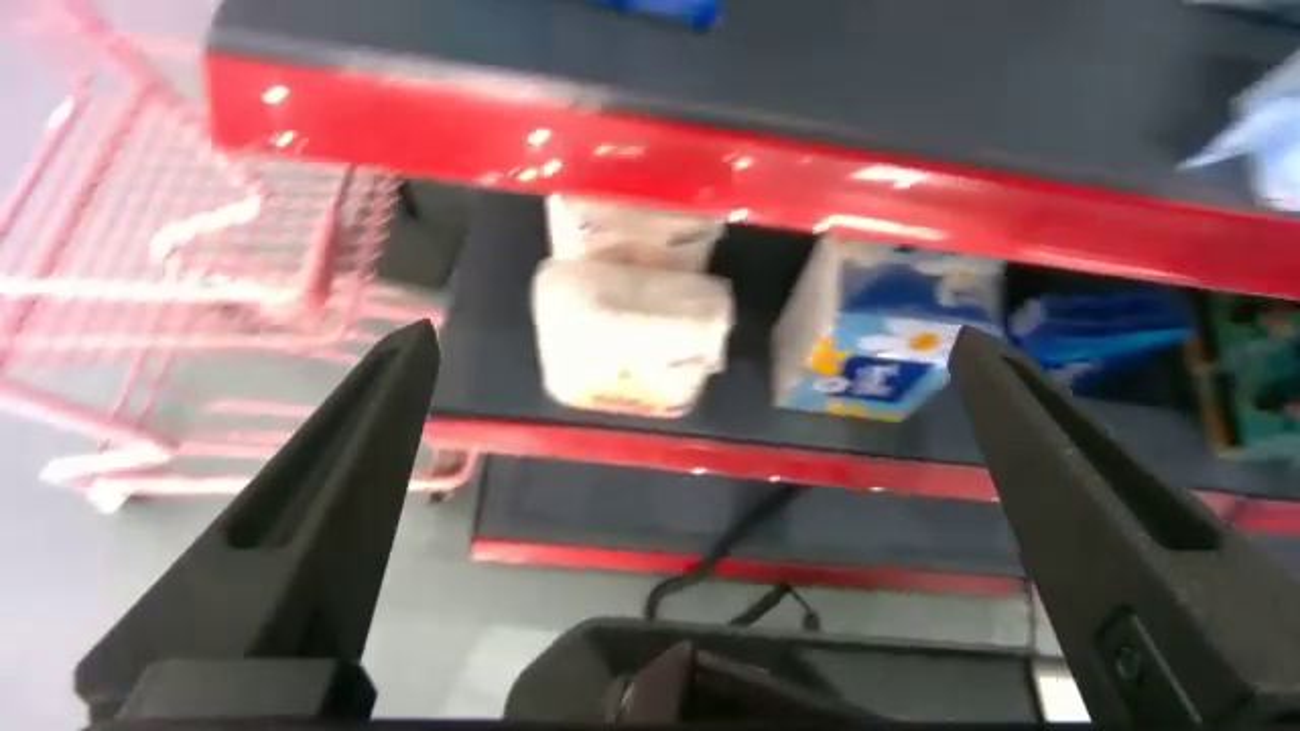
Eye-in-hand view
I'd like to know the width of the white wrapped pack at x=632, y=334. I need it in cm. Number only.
16.2
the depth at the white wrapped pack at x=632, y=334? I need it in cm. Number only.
56.6
